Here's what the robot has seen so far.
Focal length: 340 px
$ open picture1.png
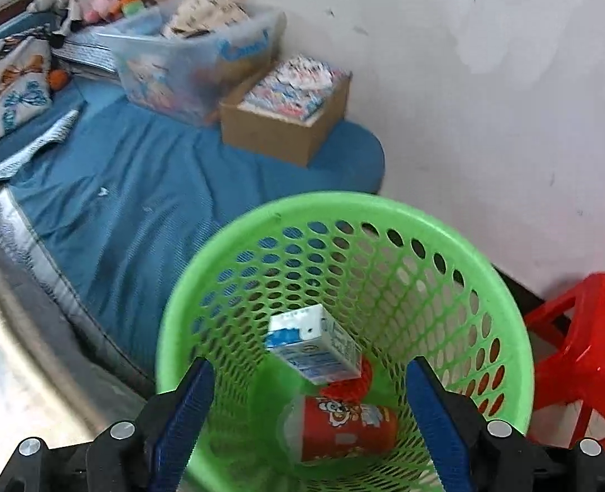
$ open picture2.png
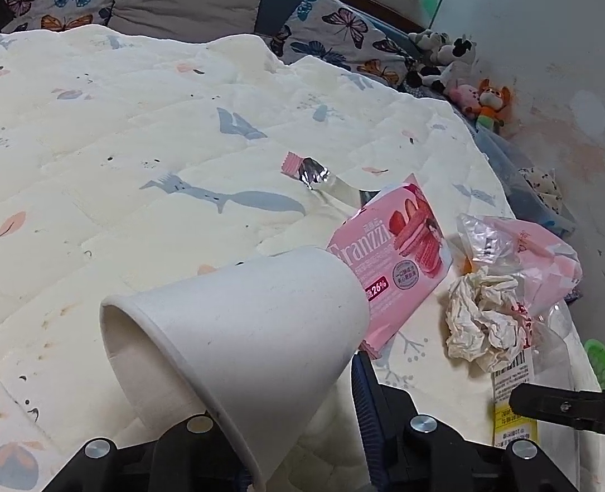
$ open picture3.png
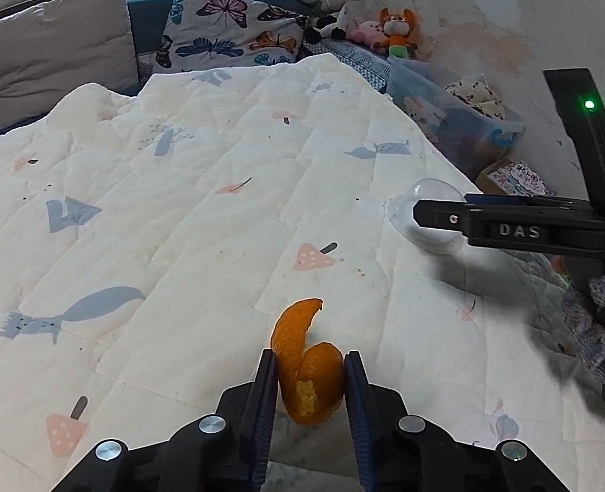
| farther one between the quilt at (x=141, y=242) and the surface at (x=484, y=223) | the quilt at (x=141, y=242) |
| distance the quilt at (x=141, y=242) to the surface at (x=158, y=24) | 133.9 centimeters |
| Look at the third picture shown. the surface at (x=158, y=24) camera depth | 108.0 centimeters |
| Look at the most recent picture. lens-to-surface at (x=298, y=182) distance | 27.7 centimeters |
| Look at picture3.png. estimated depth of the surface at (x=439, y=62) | 112.6 centimeters |
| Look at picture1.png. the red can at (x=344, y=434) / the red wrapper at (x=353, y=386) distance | 7.4 centimeters |
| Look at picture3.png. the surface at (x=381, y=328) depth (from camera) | 19.5 centimeters |
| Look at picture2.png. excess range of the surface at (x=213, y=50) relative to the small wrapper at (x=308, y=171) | 11.5 centimeters |
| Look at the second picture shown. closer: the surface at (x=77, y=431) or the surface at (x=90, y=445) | the surface at (x=90, y=445) |
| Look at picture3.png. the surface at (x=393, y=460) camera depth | 6.4 centimeters |
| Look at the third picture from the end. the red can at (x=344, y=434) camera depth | 31.5 centimeters |
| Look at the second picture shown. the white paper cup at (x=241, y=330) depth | 8.4 centimeters |
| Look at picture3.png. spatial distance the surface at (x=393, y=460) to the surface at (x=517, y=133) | 112.4 centimeters |
